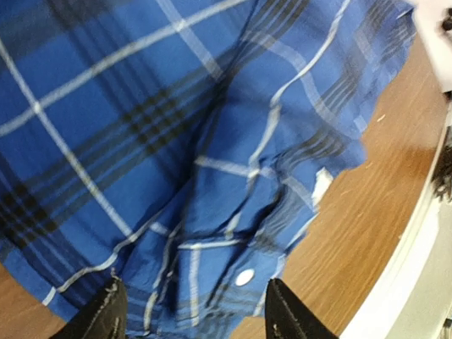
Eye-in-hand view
To line the gripper up with the white button at column 245, row 277, it needs to move 4 cm to the right.
Pointing the TCP at the blue cloth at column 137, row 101 means moving it in the image up.
To be level with the white button at column 245, row 277, the gripper must still advance 7 cm.
For the fingertips to be even with the blue cloth, the arm must advance 12 cm.
To grasp the blue cloth, the jaws have to slide left.
